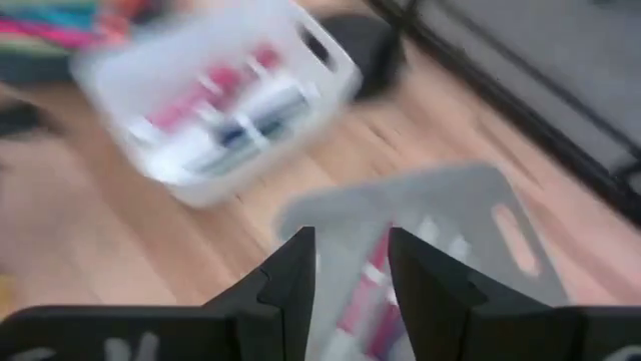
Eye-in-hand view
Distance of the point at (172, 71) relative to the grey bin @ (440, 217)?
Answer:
about 30.1 centimeters
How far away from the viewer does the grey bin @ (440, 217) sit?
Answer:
about 32.8 centimeters
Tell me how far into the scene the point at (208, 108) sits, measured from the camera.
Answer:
about 33.5 centimeters
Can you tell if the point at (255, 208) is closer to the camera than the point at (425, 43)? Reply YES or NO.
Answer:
YES
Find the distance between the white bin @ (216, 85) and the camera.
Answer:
about 34.1 centimeters
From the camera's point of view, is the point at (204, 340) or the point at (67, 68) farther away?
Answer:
the point at (67, 68)
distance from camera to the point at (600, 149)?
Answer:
about 39.1 centimeters
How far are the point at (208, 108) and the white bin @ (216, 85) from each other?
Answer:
about 2.7 centimeters
